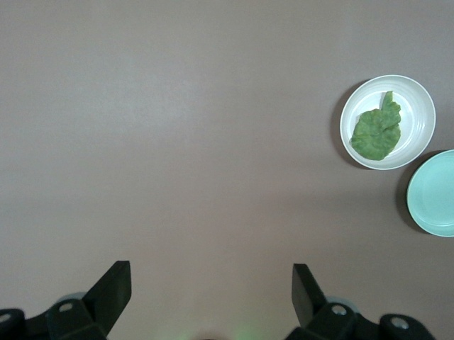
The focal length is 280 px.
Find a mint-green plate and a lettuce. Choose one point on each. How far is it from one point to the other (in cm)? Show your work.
Mint-green plate: at (433, 195), depth ≈ 61.3 cm
Lettuce: at (376, 130), depth ≈ 58.4 cm
Offset across the image ≈ 20.2 cm
Depth offset = 61.3 - 58.4 = 2.9 cm
Straight-line distance = √(offset across the image² + depth offset²) = √(20.2² + 2.9²) = 20.4 cm
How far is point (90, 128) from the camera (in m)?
0.621
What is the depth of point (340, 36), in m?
0.571
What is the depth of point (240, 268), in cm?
66.7
